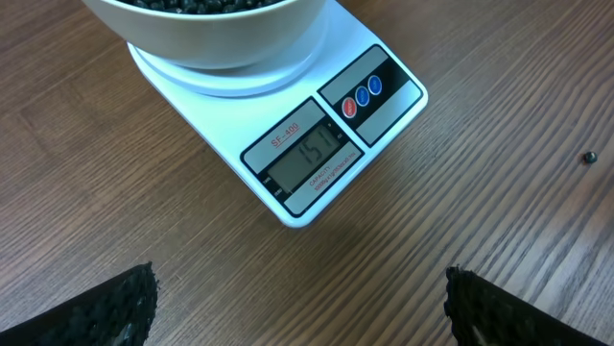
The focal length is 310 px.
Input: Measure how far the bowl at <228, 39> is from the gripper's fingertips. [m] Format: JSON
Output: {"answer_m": 0.117}
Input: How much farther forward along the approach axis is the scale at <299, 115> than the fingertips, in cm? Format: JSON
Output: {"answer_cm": 13.9}
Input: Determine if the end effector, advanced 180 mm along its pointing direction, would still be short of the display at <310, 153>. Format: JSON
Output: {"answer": false}
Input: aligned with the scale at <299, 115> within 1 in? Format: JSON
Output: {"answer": true}
